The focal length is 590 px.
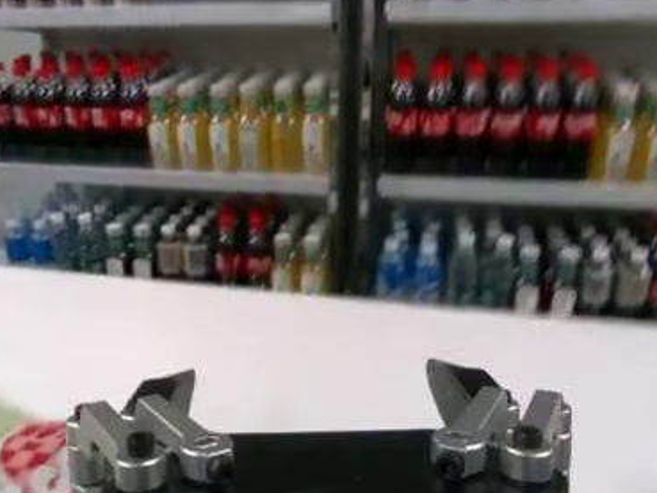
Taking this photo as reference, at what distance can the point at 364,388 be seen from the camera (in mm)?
468

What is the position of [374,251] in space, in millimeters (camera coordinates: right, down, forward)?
(102, 13, 1342)

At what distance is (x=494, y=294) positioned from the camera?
134.1cm

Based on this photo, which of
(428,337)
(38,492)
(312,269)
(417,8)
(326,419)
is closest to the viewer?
(38,492)

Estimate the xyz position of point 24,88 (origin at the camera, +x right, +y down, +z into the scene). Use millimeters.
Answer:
(-736, -382, 1389)

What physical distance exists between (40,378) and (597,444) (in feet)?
1.40

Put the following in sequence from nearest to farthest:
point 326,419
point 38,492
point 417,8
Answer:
point 38,492 < point 326,419 < point 417,8

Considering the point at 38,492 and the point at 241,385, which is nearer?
the point at 38,492

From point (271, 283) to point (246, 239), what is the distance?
12.4cm

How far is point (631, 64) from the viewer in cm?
145.5

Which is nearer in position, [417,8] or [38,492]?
[38,492]

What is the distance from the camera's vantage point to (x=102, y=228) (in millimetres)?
1482

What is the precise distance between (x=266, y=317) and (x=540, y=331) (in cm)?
25.4

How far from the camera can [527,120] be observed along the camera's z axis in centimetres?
123.2

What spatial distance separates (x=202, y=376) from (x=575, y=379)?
302 mm

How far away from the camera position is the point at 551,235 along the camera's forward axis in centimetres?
139.3

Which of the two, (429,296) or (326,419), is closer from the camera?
(326,419)

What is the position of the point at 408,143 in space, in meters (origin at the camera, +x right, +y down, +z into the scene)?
(0.171, -0.222, 1.286)

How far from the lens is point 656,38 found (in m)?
1.43

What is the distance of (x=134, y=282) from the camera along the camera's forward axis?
2.060ft

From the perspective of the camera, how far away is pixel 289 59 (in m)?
1.56

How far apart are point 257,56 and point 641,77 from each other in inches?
36.08

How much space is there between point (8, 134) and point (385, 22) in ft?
3.18
